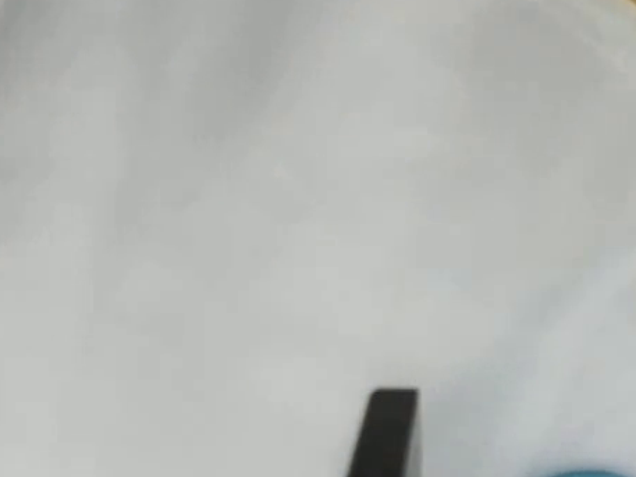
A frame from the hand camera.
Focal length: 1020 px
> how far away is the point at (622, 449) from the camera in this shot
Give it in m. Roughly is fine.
Looks like 0.29 m.
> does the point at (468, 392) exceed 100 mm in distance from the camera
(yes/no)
yes
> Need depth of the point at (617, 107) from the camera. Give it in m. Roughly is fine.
Somewhere near 0.25 m.
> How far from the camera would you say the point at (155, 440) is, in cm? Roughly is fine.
I'd say 31 cm.
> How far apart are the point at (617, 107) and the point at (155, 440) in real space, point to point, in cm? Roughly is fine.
Looks like 17 cm.
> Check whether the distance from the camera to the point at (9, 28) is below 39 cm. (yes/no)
yes
